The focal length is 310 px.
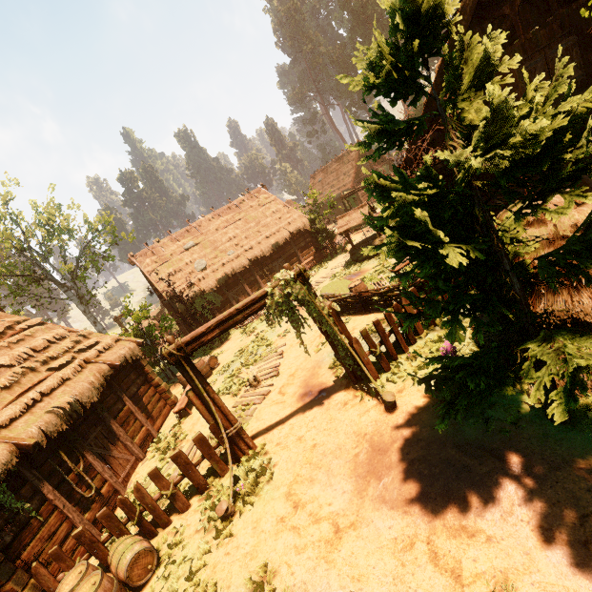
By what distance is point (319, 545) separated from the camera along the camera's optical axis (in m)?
5.14

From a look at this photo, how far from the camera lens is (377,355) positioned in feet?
25.9

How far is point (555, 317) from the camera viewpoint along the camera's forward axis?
4.96 m

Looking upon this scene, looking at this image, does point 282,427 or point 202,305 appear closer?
point 282,427

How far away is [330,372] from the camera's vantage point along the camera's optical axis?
9689 millimetres

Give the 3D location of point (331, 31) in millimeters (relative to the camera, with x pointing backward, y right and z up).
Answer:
(-73176, 8375, 62629)

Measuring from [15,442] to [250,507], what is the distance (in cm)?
603

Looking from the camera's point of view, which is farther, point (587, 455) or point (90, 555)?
point (90, 555)

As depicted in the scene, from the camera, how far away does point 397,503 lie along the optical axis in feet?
17.0

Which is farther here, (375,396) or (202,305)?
(202,305)

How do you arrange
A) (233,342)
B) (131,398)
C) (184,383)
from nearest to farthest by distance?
(131,398), (184,383), (233,342)

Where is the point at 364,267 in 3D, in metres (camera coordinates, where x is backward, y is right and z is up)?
(-17.36, 3.90, 1.61)

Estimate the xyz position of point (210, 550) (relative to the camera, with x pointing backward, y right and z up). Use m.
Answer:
(-6.06, -1.72, -5.11)

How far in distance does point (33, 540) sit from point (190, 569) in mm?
4374

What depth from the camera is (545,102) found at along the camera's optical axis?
3106 millimetres

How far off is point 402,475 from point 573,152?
211 inches

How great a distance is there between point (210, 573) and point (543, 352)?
22.1ft

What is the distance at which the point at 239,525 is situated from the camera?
626 cm

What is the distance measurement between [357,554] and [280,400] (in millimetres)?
5384

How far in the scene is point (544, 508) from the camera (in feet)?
13.3

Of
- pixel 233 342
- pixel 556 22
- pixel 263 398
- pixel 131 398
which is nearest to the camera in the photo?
pixel 556 22

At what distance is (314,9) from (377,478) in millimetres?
98043

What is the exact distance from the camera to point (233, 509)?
21.4 ft
